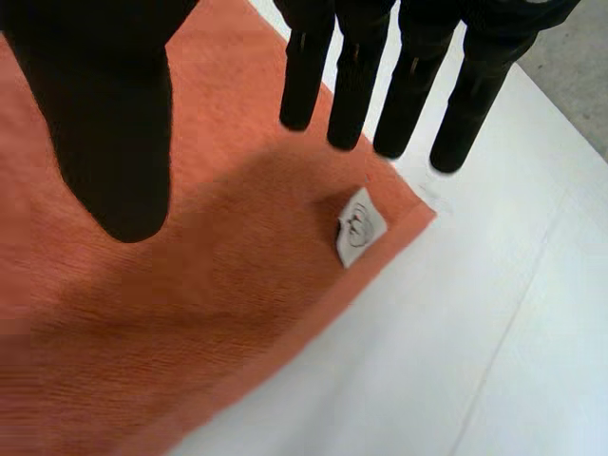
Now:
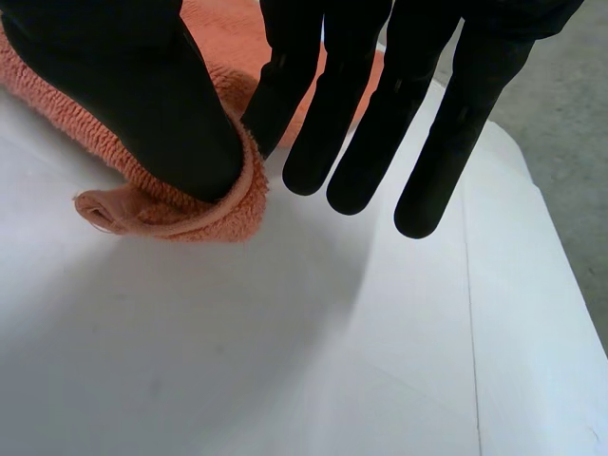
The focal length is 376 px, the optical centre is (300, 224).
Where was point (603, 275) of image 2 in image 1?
out of view
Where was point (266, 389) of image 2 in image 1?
[273, 376]
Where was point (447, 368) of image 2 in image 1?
[435, 418]
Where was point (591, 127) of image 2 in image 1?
out of view
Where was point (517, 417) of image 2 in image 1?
out of view
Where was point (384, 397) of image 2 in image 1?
[365, 418]
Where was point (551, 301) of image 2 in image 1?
[588, 400]
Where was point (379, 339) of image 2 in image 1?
[382, 371]
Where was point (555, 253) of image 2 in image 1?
out of view
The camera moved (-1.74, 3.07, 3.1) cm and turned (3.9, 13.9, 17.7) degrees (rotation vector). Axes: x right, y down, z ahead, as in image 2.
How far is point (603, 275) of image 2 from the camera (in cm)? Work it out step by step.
Match in image 1: out of view, so can't triangulate
Depth ≈ 71.7 cm
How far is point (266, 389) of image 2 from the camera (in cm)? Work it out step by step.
Match in image 1: (273, 376)
Lens distortion: small
Corrected for the turn = (273, 376) rotated by (-3.9, -13.9, -17.7) degrees = (233, 428)
Shift in y = 428 - 389 = 39 px
Pixels from centre = 428 - 224 = 204 px
Depth = (focal length · move down - pixels from centre · move ahead) / shift = (376 · 3.07 - 204 · 3.1) / 39 = (1154.32 - 632.4) / 39 = 521.92 / 39 = 13.4 cm
